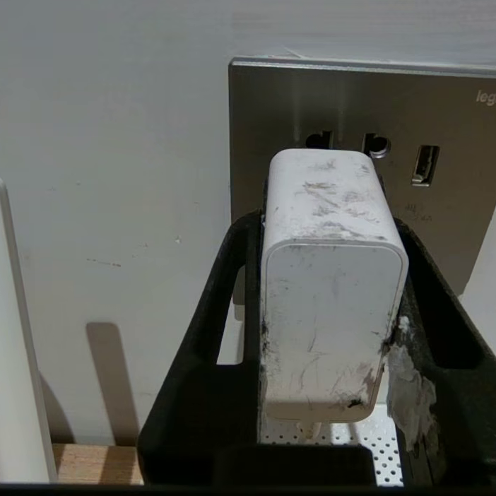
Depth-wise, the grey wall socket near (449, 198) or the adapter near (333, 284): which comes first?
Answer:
The adapter
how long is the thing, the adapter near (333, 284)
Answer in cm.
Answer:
7.3cm
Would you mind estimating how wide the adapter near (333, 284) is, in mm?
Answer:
31mm
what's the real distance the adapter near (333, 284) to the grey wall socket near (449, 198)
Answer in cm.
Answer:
6.9cm
